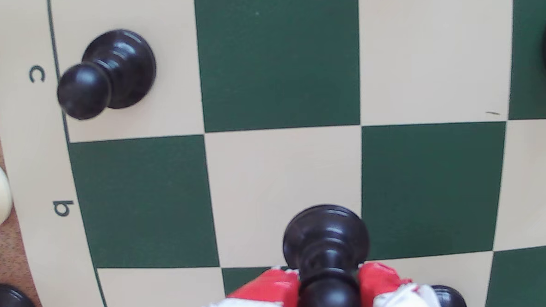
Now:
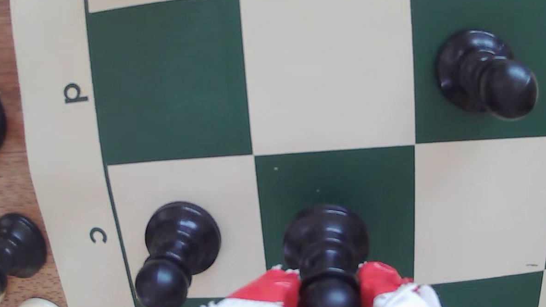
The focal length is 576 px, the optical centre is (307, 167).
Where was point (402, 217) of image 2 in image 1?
[346, 45]
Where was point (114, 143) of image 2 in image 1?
out of view
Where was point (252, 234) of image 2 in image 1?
[189, 63]
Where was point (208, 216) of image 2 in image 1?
[145, 43]
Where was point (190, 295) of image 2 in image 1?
[124, 135]
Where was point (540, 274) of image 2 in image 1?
[503, 125]
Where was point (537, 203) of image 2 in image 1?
[493, 42]
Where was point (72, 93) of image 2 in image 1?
out of view
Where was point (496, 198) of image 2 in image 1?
[447, 31]
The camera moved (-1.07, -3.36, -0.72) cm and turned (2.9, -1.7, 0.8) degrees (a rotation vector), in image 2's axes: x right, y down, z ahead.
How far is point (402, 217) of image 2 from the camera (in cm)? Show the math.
Same point in image 1: (346, 45)
Lens distortion: small
With the camera's turn undone = (346, 45) rotated by (-2.9, 1.7, -0.8) degrees = (361, 74)
Parallax in y = 74 - 217 = -143 px
Pixels from centre = 74 - 167 = -93 px
Depth = (focal length * move down - pixels from centre * move ahead) / parallax = (576 * (-3.36) - (-93) * (-0.72)) / (-143) = (-1935.36 - 66.96) / (-143) = -2002.32 / (-143) = 14.0 cm
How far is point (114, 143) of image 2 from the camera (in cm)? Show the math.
Same point in image 1: out of view, so can't triangulate
Depth ~ 13.1 cm
